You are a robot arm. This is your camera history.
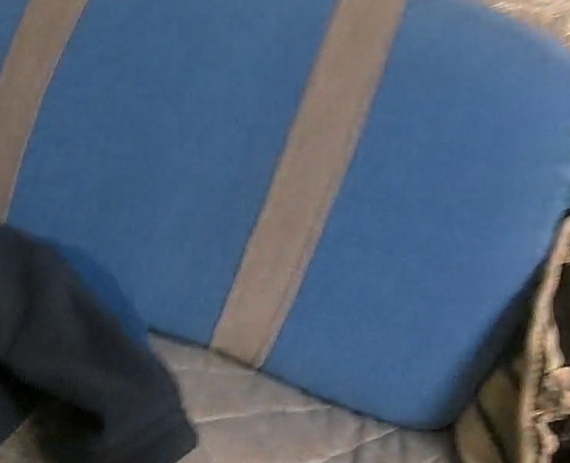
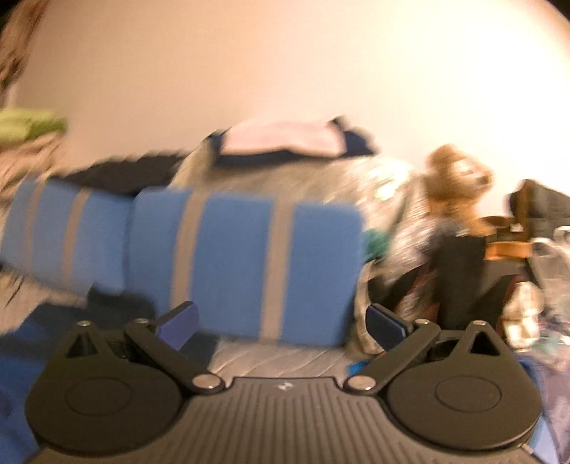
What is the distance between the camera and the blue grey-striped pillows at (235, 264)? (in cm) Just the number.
57.9

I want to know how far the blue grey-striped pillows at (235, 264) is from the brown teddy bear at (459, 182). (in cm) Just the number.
68.8

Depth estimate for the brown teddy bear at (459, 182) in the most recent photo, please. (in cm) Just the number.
66.1

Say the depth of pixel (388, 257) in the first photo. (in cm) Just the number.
39.3

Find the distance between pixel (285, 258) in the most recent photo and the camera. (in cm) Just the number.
57.7

